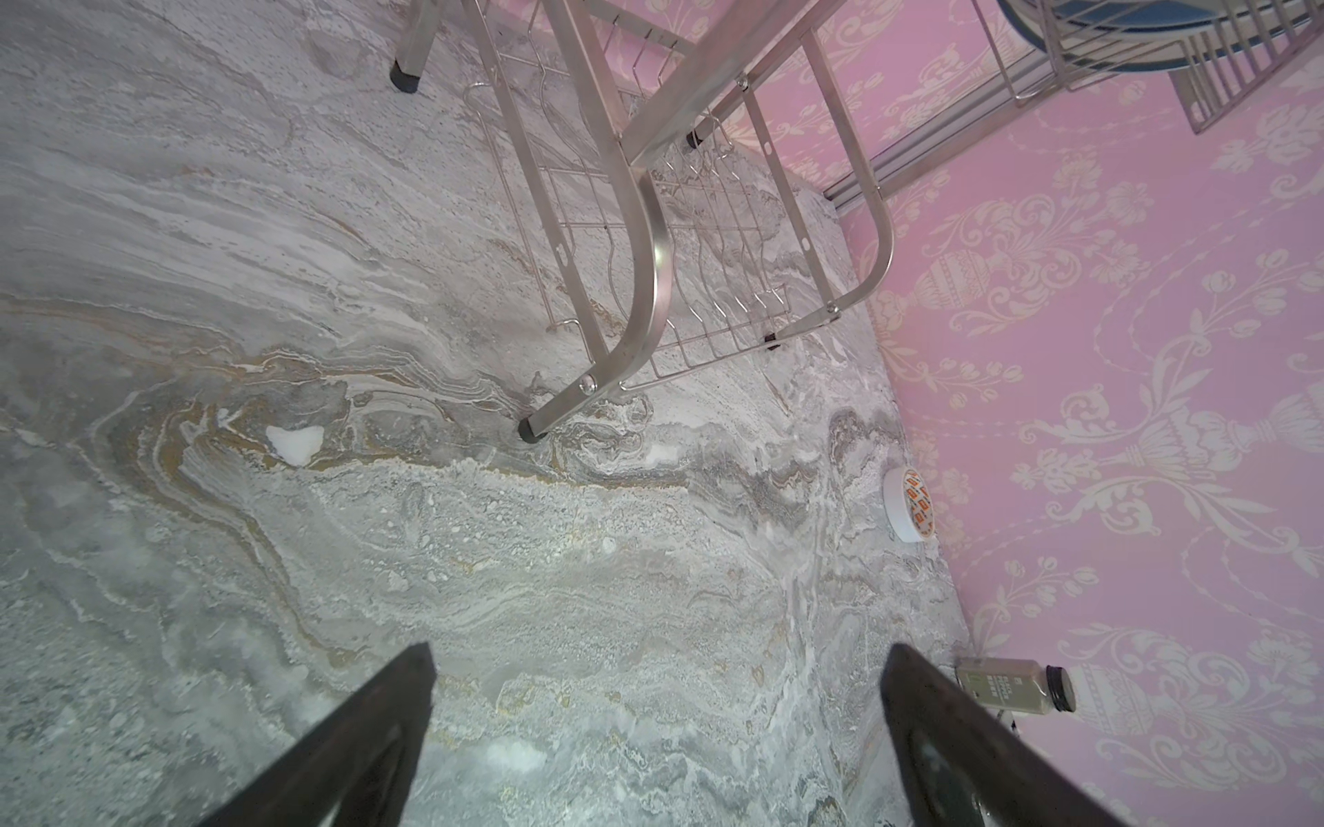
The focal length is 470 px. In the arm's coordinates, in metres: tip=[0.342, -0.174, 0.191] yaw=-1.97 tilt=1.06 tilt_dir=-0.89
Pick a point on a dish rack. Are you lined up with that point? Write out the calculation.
Dish rack: at (659, 219)
Going straight down, the gripper lands at: (403, 645)
Offset right in the picture ≈ 0.026 m
Offset up in the picture ≈ 0.148 m
Picture right, in the arm's axes = (cos(yaw), sin(yaw)) = (cos(-1.97), sin(-1.97)) = (-0.389, -0.921)
Picture up, in the arm's axes = (-sin(yaw), cos(yaw)) = (0.921, -0.389)
Move = offset right × picture right + offset up × picture up = 0.026 × (-0.389, -0.921) + 0.148 × (0.921, -0.389) = (0.126, -0.082) m
New position = tip + move = (0.342, -0.174) + (0.126, -0.082) = (0.468, -0.256) m
Distance to move = √(0.126² + (-0.082)²) = 0.150 m
Lined up (within 0.02 m)? 0.150 ≥ 0.02, so no
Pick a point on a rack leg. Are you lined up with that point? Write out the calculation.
Rack leg: at (411, 38)
Going straight down, the gripper lands at: (403, 645)
Offset right in the picture ≈ -0.066 m
Offset up in the picture ≈ 0.304 m
Picture right, in the arm's axes = (cos(yaw), sin(yaw)) = (cos(-1.97), sin(-1.97)) = (-0.389, -0.921)
Picture up, in the arm's axes = (-sin(yaw), cos(yaw)) = (0.921, -0.389)
Move = offset right × picture right + offset up × picture up = -0.066 × (-0.389, -0.921) + 0.304 × (0.921, -0.389) = (0.306, -0.057) m
New position = tip + move = (0.342, -0.174) + (0.306, -0.057) = (0.648, -0.231) m
Distance to move = √(0.306² + (-0.057)²) = 0.311 m
Lined up (within 0.02 m)? 0.311 ≥ 0.02, so no
